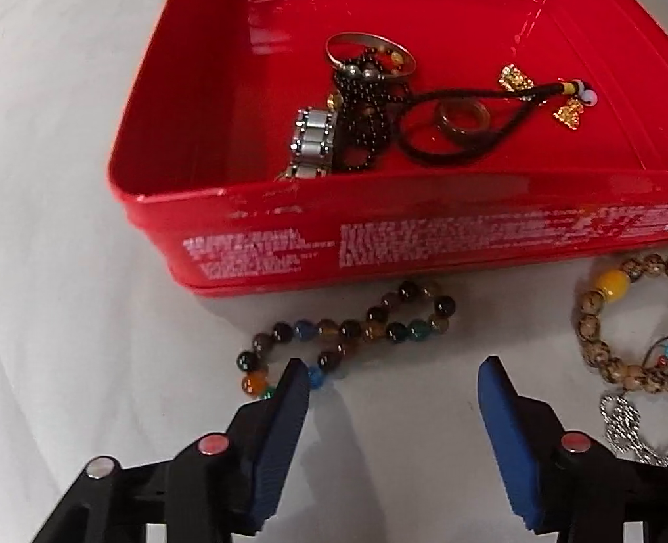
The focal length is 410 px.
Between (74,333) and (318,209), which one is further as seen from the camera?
(74,333)

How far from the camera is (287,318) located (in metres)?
0.14

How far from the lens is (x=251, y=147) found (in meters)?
0.17

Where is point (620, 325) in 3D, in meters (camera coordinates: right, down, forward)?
(0.125, 0.025, 0.144)

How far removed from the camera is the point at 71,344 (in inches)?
5.41

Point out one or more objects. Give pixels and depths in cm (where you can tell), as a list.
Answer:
- red tin (459, 235): 11.9 cm
- silver link bracelet (314, 142)
- multicoloured bead bracelet (347, 332)

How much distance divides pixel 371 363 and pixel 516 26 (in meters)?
0.25

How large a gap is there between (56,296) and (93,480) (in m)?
0.11

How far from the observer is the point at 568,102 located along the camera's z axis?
0.19 m

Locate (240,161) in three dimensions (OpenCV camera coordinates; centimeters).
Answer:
(-4.2, -4.8, 17.0)

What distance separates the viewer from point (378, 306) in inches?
5.63

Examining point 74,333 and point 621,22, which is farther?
point 621,22

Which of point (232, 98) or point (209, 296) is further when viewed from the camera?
point (232, 98)

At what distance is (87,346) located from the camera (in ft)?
0.45

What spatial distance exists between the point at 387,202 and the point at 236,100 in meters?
0.13

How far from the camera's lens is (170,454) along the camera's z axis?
125 millimetres

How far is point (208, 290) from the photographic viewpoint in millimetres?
139

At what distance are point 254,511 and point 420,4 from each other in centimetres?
28.6
